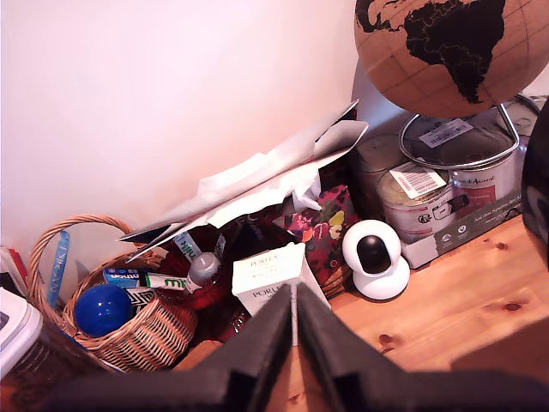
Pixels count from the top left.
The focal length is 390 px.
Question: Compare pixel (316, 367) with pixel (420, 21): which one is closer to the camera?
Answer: Pixel (316, 367).

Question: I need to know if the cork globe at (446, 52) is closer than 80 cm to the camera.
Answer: Yes.

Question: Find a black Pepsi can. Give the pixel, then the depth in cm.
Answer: Not found.

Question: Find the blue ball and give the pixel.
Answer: (100, 309)

